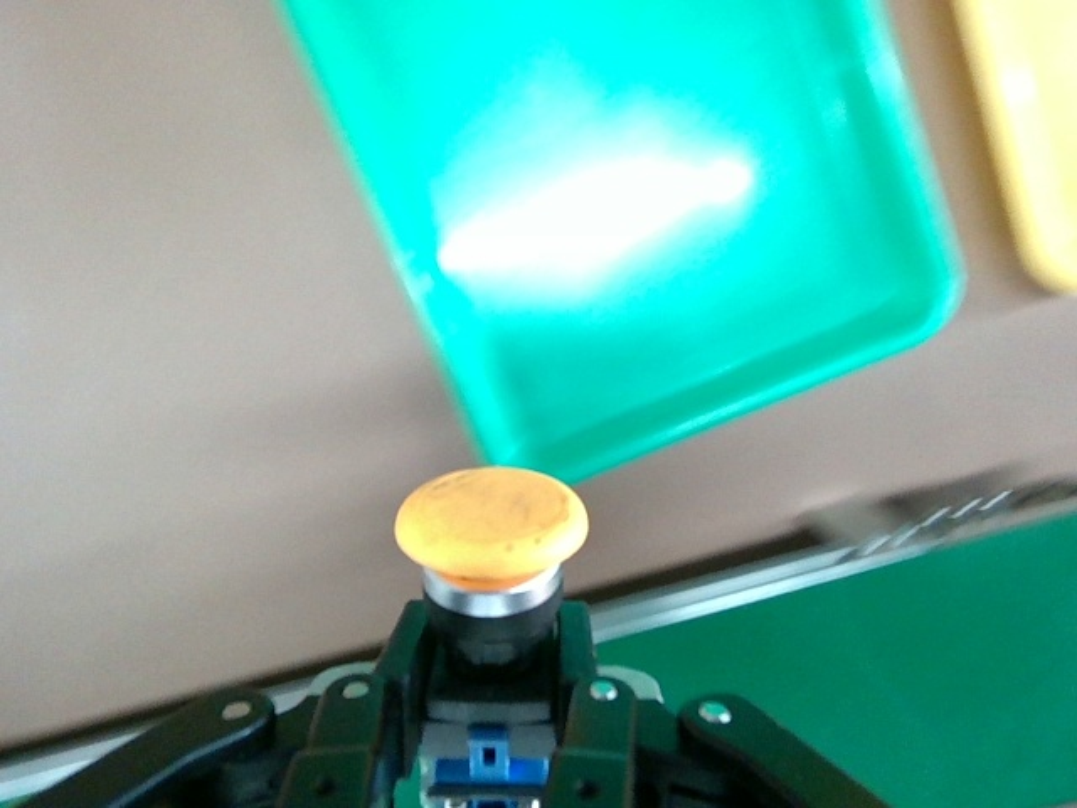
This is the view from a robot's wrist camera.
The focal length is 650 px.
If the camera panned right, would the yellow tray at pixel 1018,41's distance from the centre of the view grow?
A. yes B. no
B.
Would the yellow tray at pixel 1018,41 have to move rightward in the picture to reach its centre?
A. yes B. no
B.
